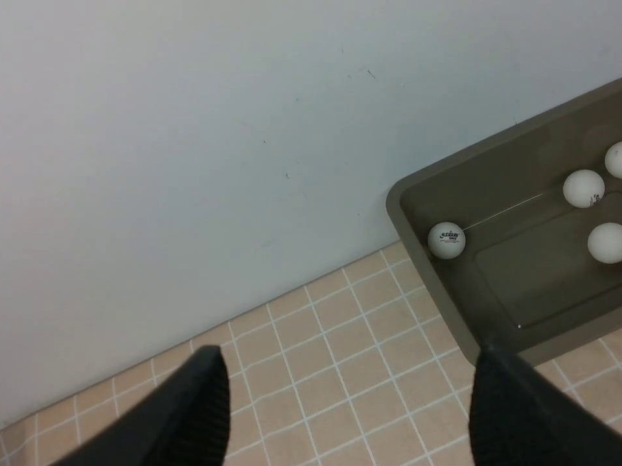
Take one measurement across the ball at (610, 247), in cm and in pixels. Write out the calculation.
Actual size ~ 4.0 cm
Edges: (610, 222), (610, 263)
Size in pixels = 263 - 222 = 41 px
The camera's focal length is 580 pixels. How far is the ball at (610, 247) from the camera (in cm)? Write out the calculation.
Depth = focal length * actual size / size in pixels = 580 * 4.0 / 41 = 56.6 cm
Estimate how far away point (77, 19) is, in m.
0.37
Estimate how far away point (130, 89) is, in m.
0.42
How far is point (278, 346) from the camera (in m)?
0.64
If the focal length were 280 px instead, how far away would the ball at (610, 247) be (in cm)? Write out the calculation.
Depth = focal length * actual size / size in pixels = 280 * 4.0 / 41 = 27.3 cm
